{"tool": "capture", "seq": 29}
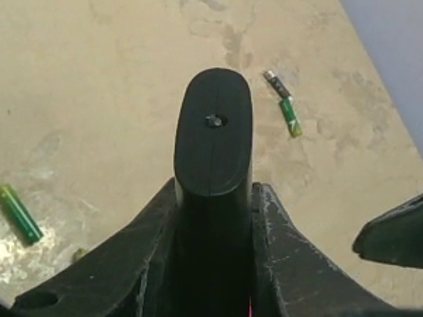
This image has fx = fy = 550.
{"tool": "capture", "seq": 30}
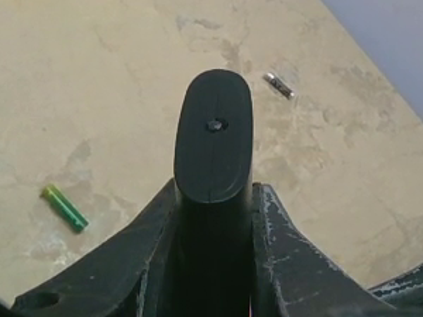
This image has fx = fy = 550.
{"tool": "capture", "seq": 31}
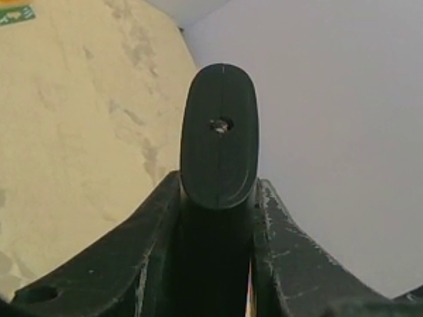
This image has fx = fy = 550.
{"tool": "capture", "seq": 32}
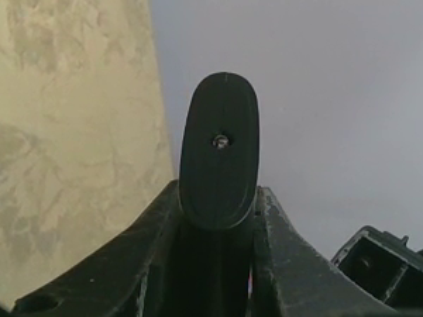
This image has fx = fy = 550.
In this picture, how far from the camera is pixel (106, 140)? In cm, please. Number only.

58.7

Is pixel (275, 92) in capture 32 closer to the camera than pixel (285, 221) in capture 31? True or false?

false

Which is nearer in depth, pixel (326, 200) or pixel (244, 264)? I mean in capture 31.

pixel (244, 264)

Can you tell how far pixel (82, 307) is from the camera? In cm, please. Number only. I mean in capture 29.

7.1

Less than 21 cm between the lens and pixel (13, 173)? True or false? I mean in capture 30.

false

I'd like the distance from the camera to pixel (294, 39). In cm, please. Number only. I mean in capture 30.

75.8

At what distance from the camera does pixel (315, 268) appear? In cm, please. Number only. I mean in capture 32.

8.9

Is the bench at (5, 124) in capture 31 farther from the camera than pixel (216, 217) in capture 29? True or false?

true

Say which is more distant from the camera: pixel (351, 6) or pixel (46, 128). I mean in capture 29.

pixel (351, 6)

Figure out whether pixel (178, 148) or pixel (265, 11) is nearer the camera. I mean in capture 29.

pixel (178, 148)

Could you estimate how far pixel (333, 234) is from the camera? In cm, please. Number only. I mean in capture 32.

82.8

